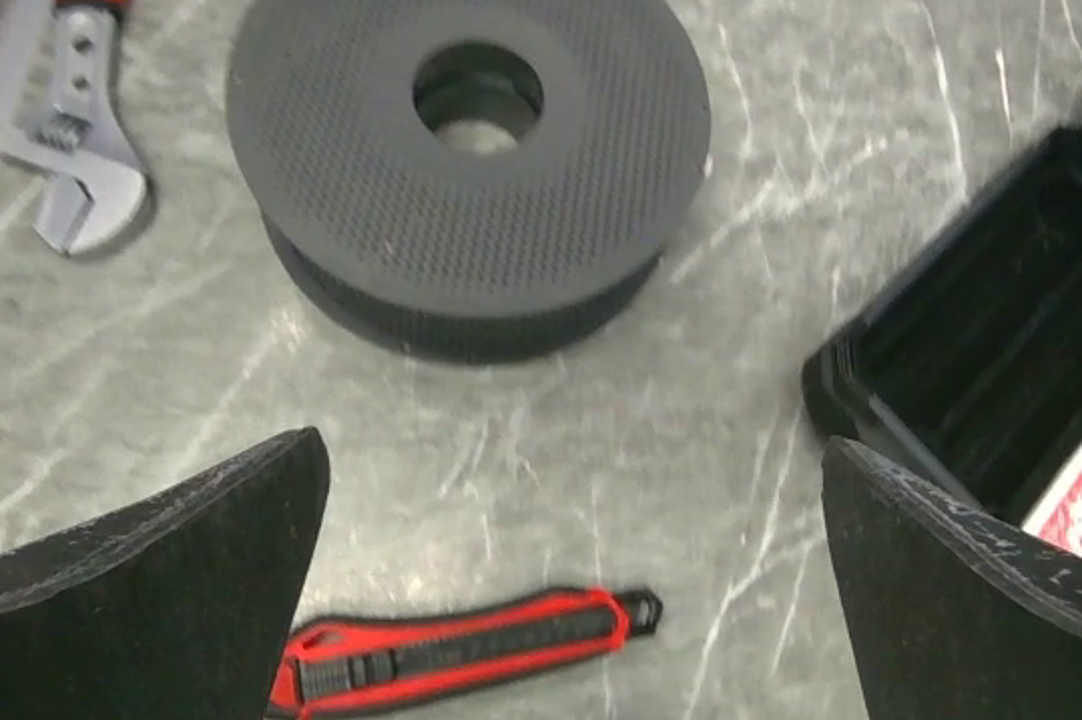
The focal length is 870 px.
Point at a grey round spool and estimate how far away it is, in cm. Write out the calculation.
Position in the image: (450, 15)
Opposite edges: (266, 216), (687, 39)
Size in pixels = √((687 - 266)² + (216 - 39)²) = 457 px
Actual size ≈ 19.6 cm
Distance = focal length × actual size / size in pixels = 870 × 19.6 / 457 = 37.3 cm
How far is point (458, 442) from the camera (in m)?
0.379
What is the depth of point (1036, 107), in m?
0.501
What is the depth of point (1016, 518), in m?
0.371
